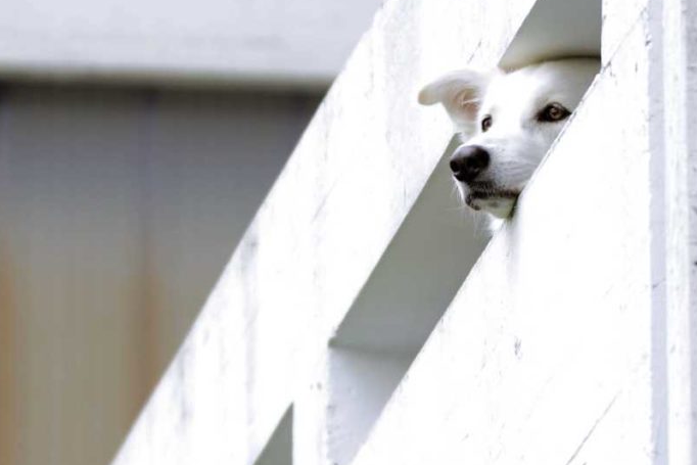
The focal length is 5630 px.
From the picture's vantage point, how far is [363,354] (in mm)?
19220

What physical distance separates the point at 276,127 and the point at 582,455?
24779mm

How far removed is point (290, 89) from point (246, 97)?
1.75ft

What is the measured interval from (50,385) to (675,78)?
25.8 meters

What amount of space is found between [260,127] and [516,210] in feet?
76.2

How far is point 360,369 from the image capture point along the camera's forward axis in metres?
19.1

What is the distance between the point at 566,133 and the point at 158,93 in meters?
24.0

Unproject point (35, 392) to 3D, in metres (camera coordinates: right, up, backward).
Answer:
(-2.09, -1.07, -37.61)

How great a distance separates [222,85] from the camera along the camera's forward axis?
37.1m

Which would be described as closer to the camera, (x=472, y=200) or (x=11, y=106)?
(x=472, y=200)

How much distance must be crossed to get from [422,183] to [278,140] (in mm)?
20426

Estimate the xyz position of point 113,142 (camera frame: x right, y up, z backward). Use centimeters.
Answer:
(-158, 61, -3801)

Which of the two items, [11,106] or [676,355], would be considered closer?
[676,355]

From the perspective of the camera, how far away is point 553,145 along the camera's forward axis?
14.0m

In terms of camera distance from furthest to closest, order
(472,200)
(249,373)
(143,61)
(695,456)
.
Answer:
(143,61) → (249,373) → (472,200) → (695,456)

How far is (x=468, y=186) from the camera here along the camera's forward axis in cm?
1511

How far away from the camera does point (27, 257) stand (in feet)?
126

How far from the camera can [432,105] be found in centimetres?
1711

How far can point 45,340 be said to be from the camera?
38.0 metres

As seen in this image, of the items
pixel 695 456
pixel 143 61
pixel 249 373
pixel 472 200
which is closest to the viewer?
pixel 695 456

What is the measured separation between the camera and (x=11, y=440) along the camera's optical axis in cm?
3733

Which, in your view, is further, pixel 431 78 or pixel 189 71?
pixel 189 71

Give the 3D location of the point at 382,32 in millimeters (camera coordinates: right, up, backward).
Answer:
(112, 654, -18358)
